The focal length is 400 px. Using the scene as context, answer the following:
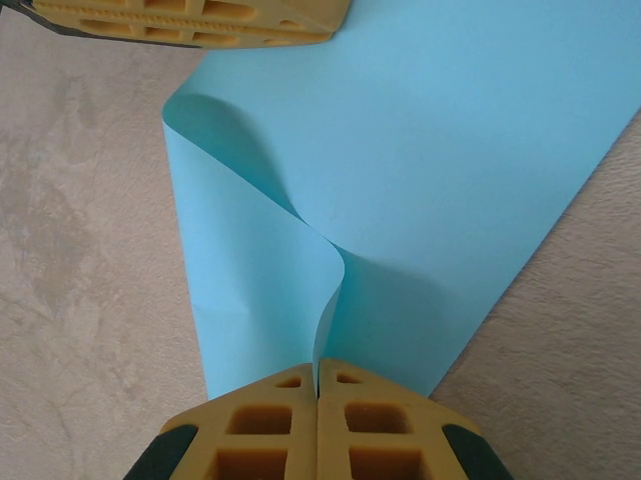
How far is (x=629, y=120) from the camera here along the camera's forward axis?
0.069 m

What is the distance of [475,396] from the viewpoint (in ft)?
0.263

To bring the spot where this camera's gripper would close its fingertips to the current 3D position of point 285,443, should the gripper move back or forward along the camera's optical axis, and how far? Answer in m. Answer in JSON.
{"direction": "back", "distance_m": 0.035}

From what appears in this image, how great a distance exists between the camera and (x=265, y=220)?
0.336 feet

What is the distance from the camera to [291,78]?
10.1cm

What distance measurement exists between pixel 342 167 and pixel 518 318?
0.050m

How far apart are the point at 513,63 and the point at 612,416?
68mm

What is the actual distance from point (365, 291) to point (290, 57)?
6.3cm

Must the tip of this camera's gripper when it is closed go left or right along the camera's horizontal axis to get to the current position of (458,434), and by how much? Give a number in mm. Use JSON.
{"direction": "right", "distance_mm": 21}

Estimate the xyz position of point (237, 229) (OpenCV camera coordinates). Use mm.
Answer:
(-21, -2, 105)

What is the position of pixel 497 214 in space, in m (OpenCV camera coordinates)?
(0.036, -0.005, 0.079)

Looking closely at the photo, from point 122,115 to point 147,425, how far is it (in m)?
0.104

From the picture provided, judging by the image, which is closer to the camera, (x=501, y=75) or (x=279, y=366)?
(x=501, y=75)

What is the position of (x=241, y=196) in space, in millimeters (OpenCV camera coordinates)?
(-20, -11, 105)

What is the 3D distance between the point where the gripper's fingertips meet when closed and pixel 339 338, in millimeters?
11

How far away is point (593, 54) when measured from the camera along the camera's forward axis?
2.83 inches

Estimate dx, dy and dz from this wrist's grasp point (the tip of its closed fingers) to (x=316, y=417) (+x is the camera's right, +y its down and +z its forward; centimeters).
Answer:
(-0.1, -0.3, -2.7)

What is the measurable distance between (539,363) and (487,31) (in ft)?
0.221

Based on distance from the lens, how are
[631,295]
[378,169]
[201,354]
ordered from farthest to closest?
[201,354], [378,169], [631,295]

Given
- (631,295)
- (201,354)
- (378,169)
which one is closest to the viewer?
(631,295)

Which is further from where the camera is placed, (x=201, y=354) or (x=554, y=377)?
(x=201, y=354)

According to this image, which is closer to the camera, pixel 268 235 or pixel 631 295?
pixel 631 295

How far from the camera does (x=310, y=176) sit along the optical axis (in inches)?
3.86

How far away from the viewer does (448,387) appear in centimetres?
8.3

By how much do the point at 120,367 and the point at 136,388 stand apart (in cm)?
1.0

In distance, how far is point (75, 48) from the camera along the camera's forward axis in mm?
148

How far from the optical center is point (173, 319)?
4.77 inches
